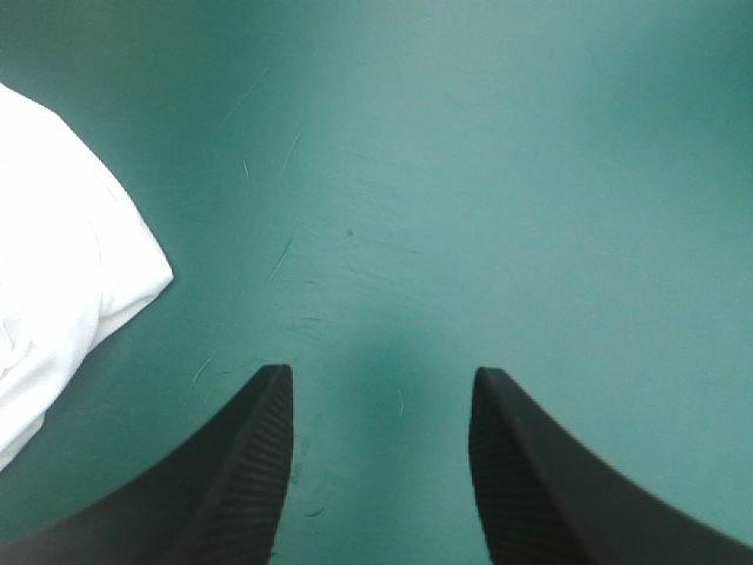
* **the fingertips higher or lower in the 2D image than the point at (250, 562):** Higher.
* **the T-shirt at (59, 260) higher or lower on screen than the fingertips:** Higher.
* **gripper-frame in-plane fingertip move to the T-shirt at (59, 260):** 0.181 m left; 0.047 m down.
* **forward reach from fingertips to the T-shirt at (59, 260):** 0.206 m.
